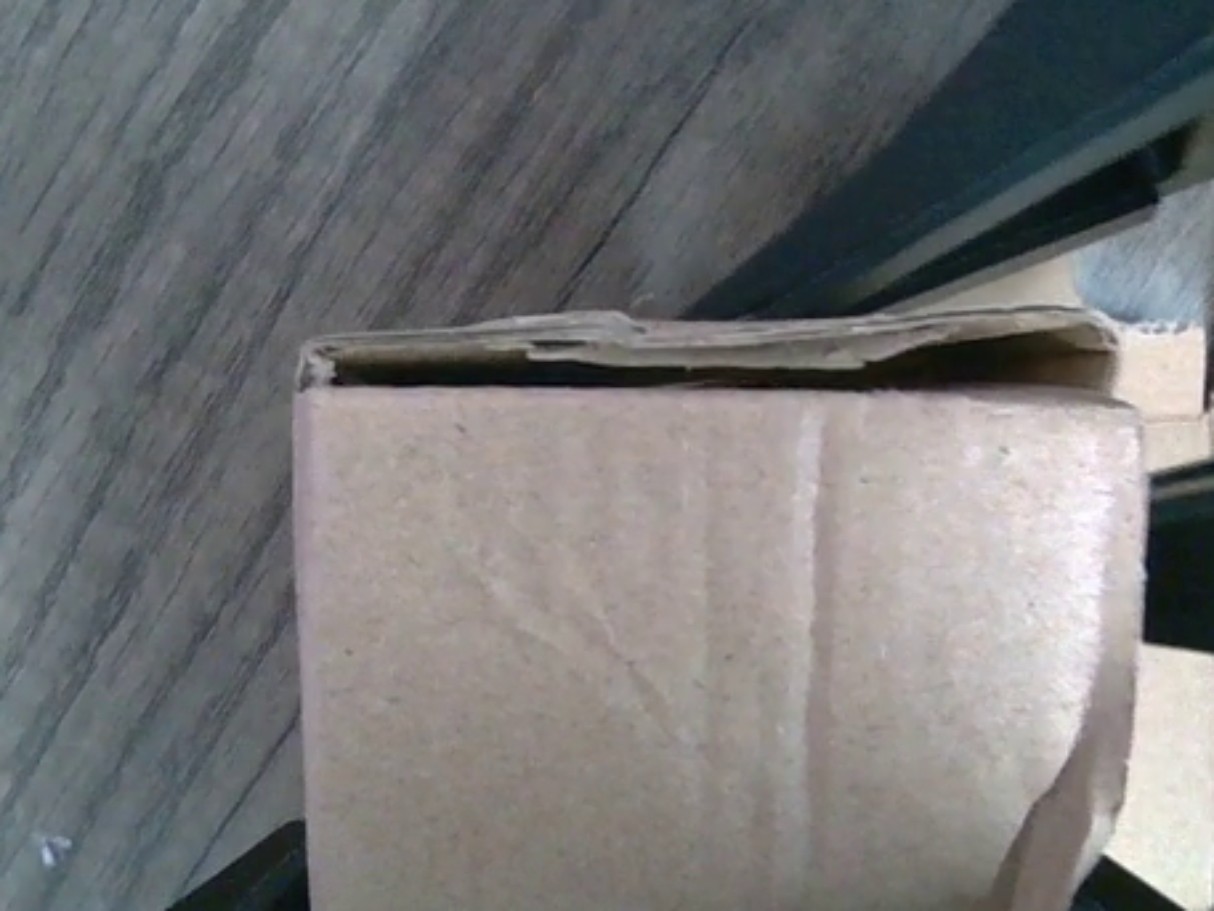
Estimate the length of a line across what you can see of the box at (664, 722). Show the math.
Physical size: about 5.5 cm
Edges: (304, 727), (1128, 716)
Size in pixels = sqrt((1128 - 304)^2 + (727 - 716)^2) = 824 px
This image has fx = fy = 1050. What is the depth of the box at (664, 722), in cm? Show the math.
Depth = focal length * physical size / size in pixels = 1050 * 5.5 / 824 = 7.0 cm
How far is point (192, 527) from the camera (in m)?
0.17
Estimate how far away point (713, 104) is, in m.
0.17
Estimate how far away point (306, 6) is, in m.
0.15
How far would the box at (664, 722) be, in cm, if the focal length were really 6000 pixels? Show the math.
Depth = focal length * physical size / size in pixels = 6000 * 5.5 / 824 = 40.0 cm
